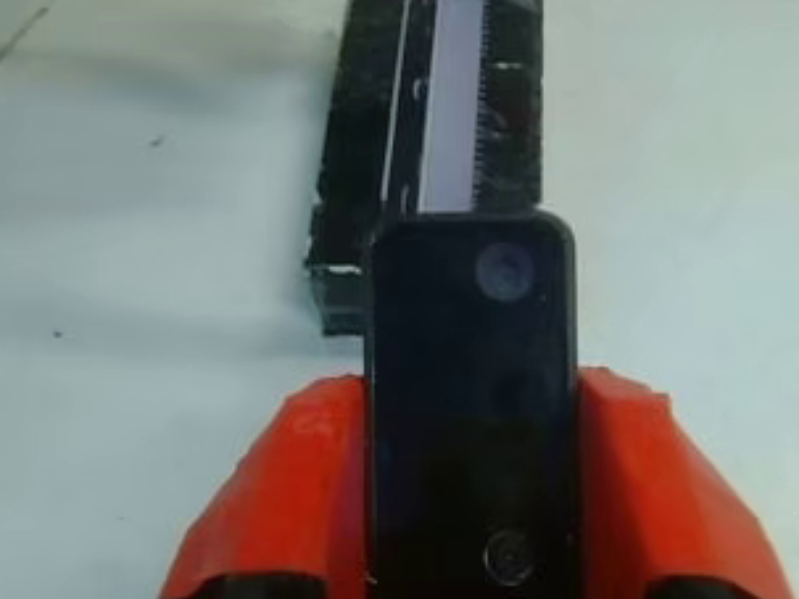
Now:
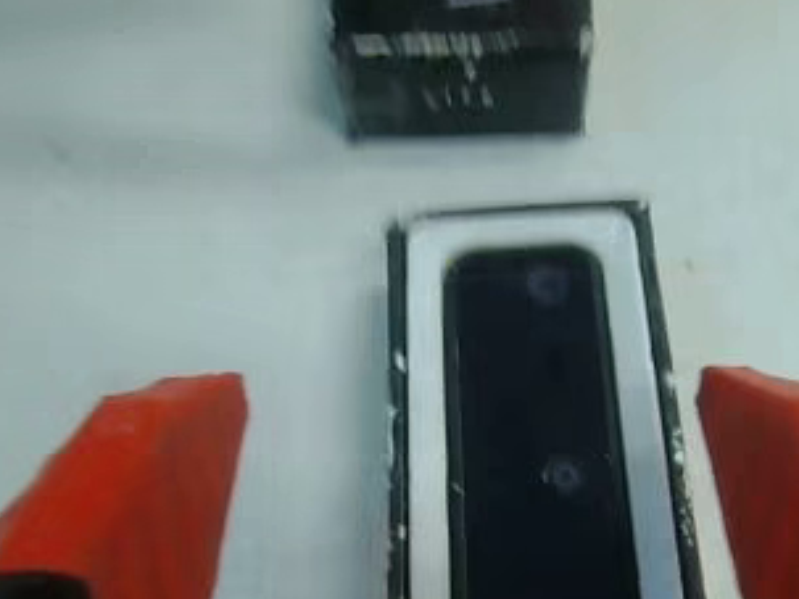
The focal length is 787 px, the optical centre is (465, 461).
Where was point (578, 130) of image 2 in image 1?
hidden
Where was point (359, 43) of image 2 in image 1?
[332, 266]
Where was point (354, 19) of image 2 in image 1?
[329, 246]
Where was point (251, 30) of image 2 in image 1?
[243, 224]
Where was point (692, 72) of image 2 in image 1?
[640, 284]
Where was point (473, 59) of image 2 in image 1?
hidden
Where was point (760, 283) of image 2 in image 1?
hidden
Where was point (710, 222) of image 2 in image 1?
hidden
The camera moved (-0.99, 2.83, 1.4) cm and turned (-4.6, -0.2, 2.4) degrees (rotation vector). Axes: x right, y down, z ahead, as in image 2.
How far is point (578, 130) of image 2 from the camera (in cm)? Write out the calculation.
In image 1: hidden, so can't triangulate
Depth by eye ~ 17.7 cm
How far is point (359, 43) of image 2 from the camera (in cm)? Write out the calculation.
In image 1: (332, 266)
Lens distortion: small
With the camera's turn undone = (332, 266) rotated by (4.6, 0.2, -2.4) degrees = (322, 203)
Shift in y = 203 - 43 = 160 px
Pixels from centre = 203 - 461 = -258 px
Depth = (focal length * move down - pixels from centre * move ahead) / shift = (787 * 2.83 - (-258) * 1.4) / 160 = (2227.21 - (-361.2)) / 160 = 2588.41 / 160 = 16.2 cm
